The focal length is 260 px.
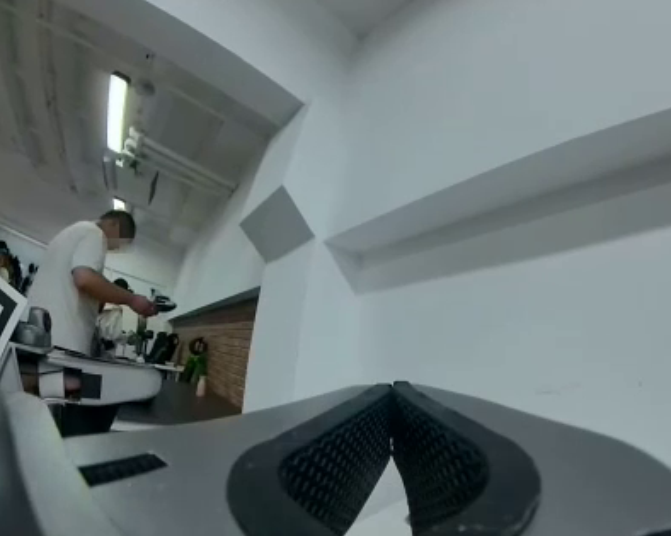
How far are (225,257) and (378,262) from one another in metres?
1.629

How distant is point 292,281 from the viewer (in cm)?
88.1

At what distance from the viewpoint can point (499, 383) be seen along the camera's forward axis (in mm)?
442

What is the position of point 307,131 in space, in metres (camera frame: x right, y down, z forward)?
(-0.121, -0.510, 0.916)

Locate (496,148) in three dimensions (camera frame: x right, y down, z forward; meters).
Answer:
(0.322, -0.248, 0.429)

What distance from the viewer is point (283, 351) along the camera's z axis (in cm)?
78.7

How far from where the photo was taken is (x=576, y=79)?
30.3cm

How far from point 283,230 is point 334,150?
37.9cm

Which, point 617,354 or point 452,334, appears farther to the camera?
point 452,334

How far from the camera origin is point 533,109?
1.230 ft

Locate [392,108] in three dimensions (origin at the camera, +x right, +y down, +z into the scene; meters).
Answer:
(0.179, -0.560, 0.789)

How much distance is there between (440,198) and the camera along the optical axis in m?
0.547

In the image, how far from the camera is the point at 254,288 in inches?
53.61

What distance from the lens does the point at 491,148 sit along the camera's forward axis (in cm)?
43.9

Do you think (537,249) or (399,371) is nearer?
(537,249)

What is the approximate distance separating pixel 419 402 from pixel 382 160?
75.1 centimetres

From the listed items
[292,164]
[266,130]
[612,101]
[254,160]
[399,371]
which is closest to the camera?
[612,101]

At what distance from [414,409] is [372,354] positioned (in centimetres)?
69.2

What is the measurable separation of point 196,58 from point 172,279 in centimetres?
528.0

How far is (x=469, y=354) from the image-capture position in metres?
0.515

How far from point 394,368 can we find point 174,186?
12.917 feet

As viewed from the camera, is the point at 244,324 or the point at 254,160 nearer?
the point at 244,324

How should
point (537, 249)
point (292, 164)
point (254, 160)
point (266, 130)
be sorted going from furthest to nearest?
point (254, 160) → point (266, 130) → point (292, 164) → point (537, 249)
